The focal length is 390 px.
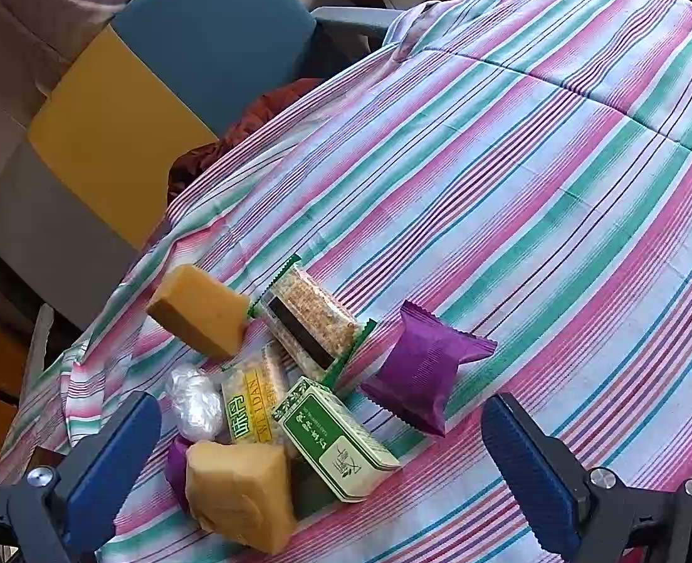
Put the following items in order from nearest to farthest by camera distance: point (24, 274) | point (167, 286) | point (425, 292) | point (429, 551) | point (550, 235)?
point (429, 551) → point (550, 235) → point (425, 292) → point (167, 286) → point (24, 274)

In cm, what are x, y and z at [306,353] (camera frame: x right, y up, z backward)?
(-2.5, -4.5, -24.2)

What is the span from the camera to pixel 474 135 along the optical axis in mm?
285

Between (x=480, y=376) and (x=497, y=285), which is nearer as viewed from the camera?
(x=480, y=376)

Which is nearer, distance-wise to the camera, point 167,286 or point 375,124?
point 167,286

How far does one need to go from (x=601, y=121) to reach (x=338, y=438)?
0.911 feet

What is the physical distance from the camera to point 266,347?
26.9 centimetres

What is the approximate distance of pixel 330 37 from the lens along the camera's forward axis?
775 millimetres

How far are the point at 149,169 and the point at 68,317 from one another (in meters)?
0.56

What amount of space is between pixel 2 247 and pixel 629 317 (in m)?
1.32

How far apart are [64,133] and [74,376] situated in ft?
2.15

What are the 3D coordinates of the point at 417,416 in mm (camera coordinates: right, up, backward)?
(36, -66, -180)

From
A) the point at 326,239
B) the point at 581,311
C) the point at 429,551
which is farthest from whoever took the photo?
the point at 326,239

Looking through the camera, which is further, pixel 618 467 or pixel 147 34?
pixel 147 34

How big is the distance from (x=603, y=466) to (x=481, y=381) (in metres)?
0.08

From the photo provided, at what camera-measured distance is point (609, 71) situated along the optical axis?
0.23 meters

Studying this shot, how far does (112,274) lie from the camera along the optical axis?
3.050 feet

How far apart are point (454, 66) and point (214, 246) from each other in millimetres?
327

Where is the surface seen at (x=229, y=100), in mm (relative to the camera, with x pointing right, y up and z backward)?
(-263, 416, -789)

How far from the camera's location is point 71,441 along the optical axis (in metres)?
0.34

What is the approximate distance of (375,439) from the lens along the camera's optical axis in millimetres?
205

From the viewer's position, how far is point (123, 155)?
0.78 metres

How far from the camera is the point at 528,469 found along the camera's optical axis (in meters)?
0.08
